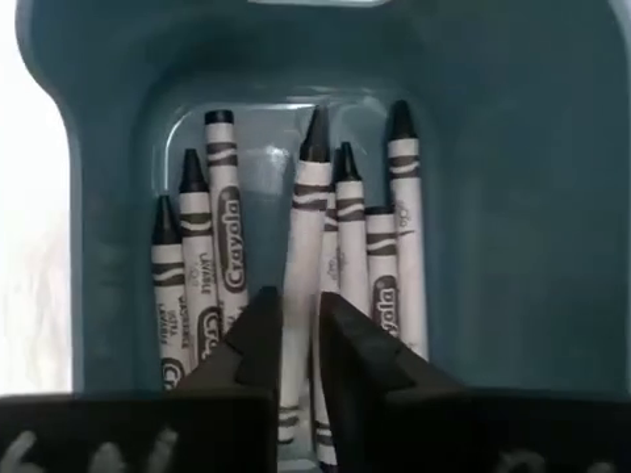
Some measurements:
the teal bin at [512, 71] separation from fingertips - 7.3 centimetres
